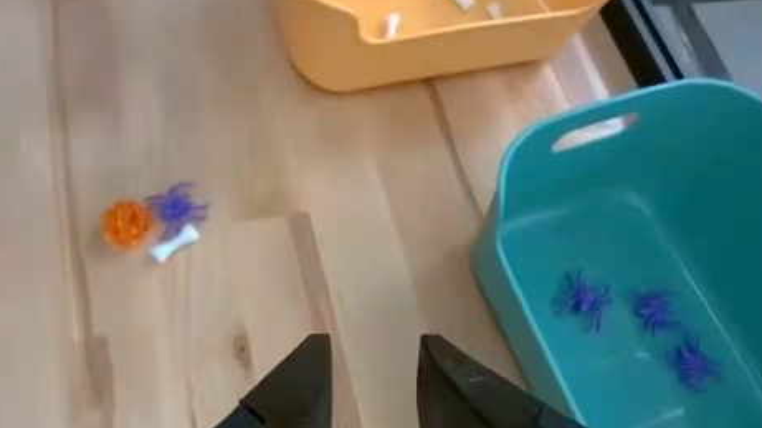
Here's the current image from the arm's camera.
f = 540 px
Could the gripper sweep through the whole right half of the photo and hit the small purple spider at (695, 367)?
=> Yes.
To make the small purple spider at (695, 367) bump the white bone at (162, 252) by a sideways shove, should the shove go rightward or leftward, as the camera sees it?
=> Leftward.
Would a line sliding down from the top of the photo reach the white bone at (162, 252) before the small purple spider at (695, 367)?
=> Yes.
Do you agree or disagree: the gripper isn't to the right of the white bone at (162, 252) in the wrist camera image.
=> Disagree.
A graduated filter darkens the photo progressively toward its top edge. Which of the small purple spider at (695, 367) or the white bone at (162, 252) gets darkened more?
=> The white bone.
